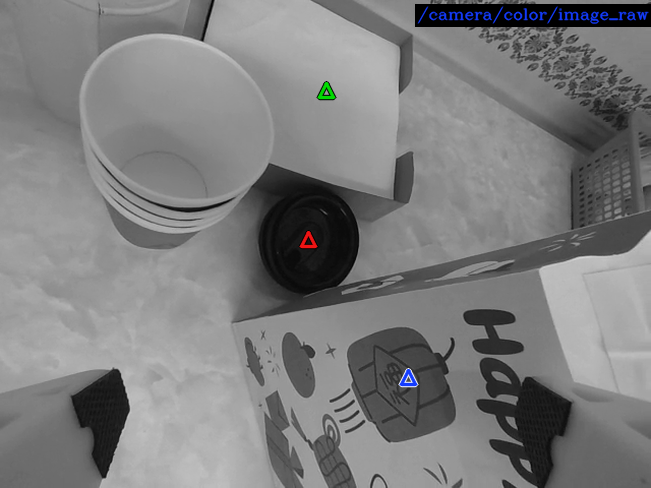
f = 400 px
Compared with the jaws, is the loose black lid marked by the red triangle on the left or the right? left
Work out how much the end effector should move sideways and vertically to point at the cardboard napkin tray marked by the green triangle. right by 4 millimetres, up by 38 millimetres
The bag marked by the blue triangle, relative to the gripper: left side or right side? right
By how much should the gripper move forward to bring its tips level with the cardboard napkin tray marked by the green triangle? 344 millimetres
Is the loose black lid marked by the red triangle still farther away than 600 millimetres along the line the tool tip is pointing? no
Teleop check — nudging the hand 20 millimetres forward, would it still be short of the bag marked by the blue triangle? yes
